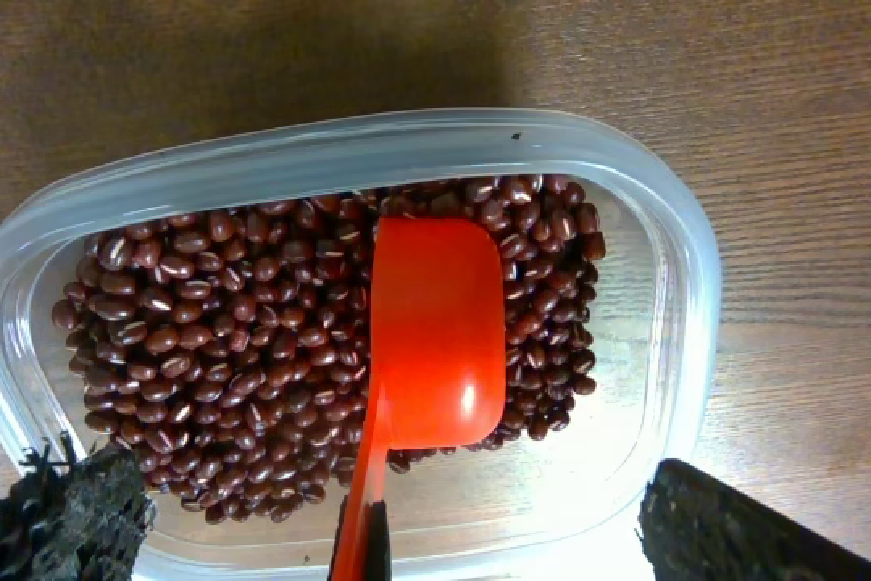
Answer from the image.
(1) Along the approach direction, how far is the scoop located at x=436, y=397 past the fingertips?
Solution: about 1.9cm
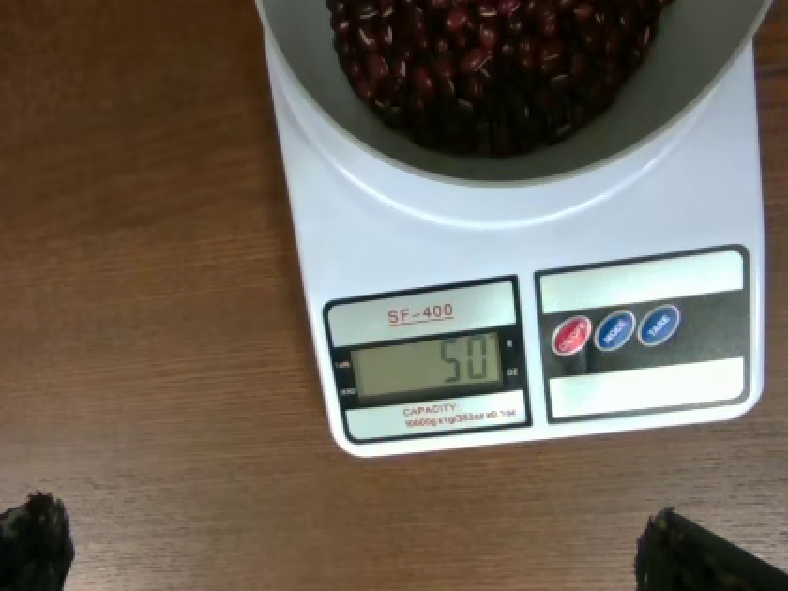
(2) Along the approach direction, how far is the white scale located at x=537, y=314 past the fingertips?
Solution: about 11.9cm
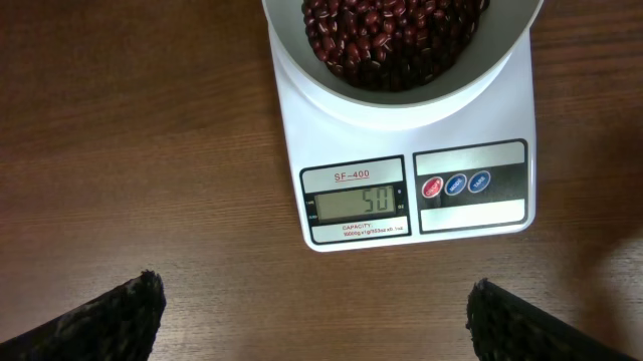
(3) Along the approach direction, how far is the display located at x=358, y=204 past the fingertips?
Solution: about 11.9cm
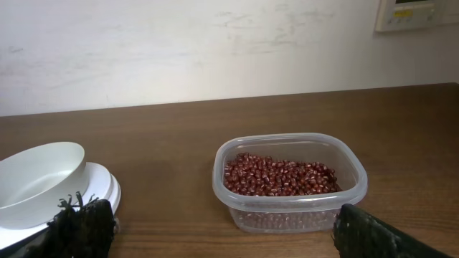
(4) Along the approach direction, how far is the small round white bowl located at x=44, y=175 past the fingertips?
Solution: about 19.6cm
